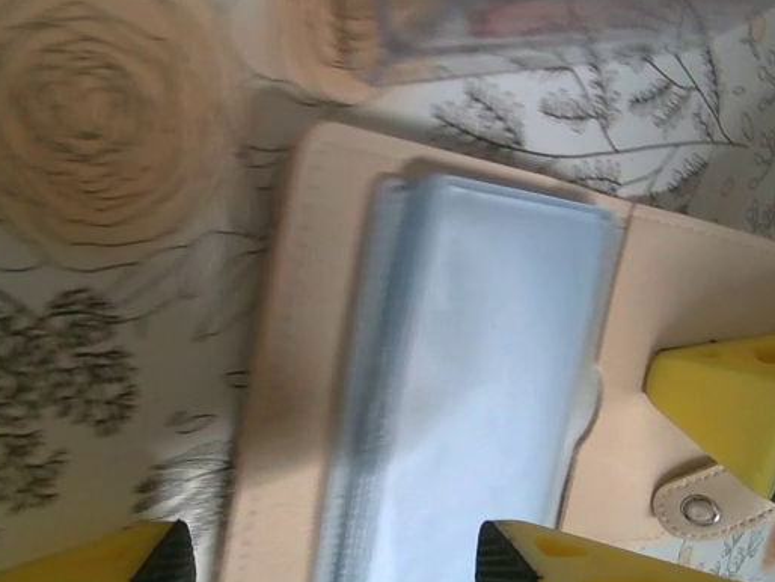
Counting only the direction the gripper points, the tan closing strap @ (706, 504) is ahead of the jaw tips by 3 inches.
The sideways correction needed to align the end effector with the tan closing strap @ (706, 504) is 5 inches right.
